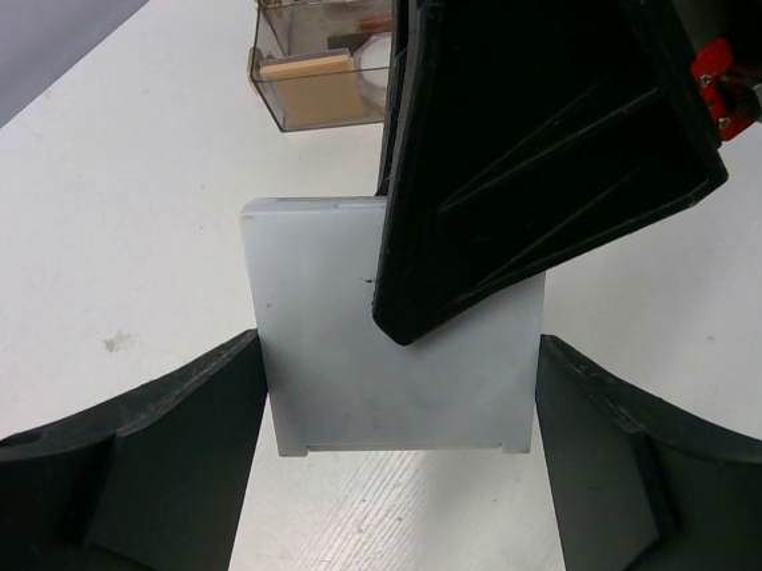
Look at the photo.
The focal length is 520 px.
Do you know how far the fingertips are from the tray located at x=287, y=12? Round it.
Around 44 cm.

